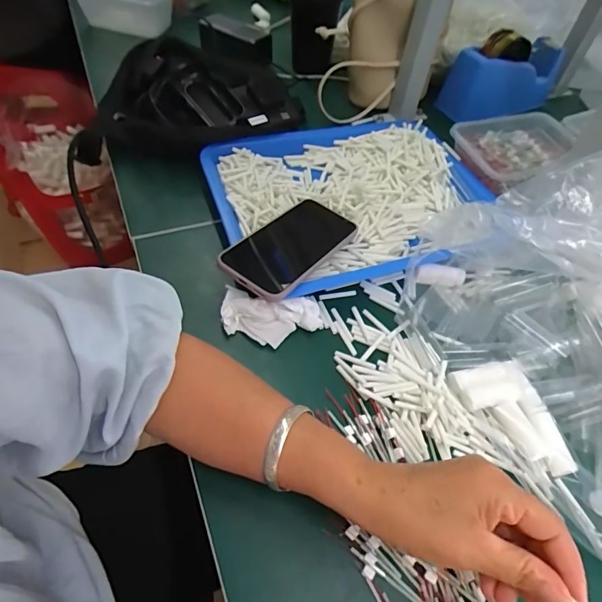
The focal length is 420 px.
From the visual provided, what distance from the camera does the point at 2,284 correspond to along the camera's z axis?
257 millimetres

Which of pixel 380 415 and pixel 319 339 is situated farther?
pixel 319 339

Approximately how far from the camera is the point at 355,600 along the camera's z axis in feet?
0.945

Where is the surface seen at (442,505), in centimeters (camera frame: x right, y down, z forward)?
(8.0, 11.6, 24.1)

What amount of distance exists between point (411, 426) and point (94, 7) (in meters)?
0.787

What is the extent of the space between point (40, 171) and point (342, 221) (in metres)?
0.916

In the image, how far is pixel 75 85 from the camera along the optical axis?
1.011m

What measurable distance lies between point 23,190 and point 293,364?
36.59 inches

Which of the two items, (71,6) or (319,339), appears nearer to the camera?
(319,339)

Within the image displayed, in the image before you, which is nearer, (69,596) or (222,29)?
(69,596)

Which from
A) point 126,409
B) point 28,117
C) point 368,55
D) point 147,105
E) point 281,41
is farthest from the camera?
point 28,117

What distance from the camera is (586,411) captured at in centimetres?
35.4

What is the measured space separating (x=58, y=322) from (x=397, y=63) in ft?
1.807

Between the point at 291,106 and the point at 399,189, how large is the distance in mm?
173

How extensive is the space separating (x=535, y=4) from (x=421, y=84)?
0.240 metres

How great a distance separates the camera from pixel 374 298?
0.441m

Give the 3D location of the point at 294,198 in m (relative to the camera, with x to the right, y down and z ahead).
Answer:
(-0.007, -0.115, 0.478)

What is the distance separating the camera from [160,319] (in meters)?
0.305

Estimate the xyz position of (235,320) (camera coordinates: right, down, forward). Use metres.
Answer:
(-0.063, 0.018, 0.405)

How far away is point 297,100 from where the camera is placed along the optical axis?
1.880ft

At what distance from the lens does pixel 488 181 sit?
54.2cm

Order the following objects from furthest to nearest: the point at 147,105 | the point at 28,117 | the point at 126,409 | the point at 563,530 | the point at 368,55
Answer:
the point at 28,117 → the point at 368,55 → the point at 147,105 → the point at 126,409 → the point at 563,530

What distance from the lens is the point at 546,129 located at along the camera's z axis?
1.912 feet
